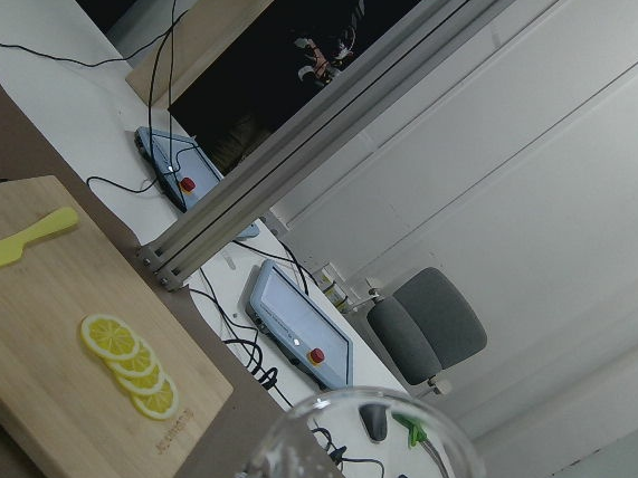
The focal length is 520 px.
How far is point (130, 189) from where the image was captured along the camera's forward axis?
94.7 centimetres

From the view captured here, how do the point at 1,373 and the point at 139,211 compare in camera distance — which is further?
the point at 139,211

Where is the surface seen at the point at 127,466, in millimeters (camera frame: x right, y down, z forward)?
(-160, 190, 430)

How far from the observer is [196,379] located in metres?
0.567

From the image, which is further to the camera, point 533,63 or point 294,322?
point 533,63

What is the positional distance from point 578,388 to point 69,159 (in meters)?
2.241

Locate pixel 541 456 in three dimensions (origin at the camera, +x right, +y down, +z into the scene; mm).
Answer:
(929, 908, 2164)

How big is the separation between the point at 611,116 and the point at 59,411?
2461 millimetres

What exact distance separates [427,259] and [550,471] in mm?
1044

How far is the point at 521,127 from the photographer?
2.333 metres

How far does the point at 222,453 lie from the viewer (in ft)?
1.804

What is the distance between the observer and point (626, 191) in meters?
2.329

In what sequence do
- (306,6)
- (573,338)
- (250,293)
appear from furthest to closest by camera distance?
1. (573,338)
2. (306,6)
3. (250,293)

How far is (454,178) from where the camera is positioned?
2443 millimetres

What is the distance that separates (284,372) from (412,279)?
1.524 metres

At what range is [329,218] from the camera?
8.520 feet

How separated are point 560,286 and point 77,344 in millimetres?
2450

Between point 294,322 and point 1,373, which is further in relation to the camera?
point 294,322

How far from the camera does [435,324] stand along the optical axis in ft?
7.725

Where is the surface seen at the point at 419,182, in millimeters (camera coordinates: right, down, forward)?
(481, -270, 2476)

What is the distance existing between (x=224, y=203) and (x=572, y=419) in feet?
6.991

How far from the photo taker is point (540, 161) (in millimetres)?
2358

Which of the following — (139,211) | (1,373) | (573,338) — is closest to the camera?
(1,373)
